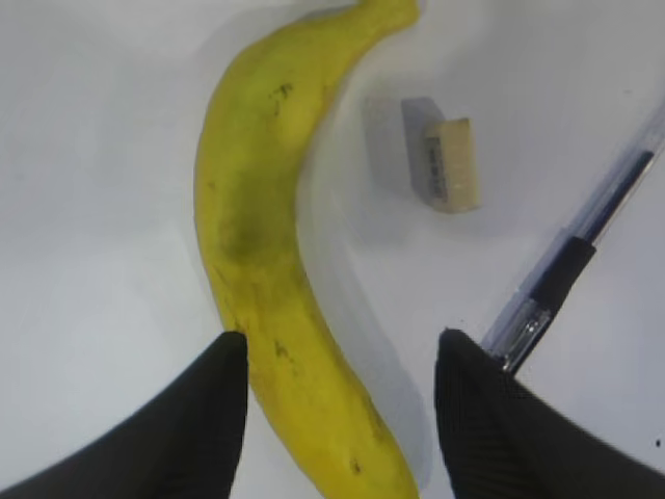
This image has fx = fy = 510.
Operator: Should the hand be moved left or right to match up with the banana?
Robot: Looks like left.
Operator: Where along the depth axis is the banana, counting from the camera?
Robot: It's 157mm away.
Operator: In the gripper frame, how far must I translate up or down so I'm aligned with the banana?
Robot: Jog 56mm up.
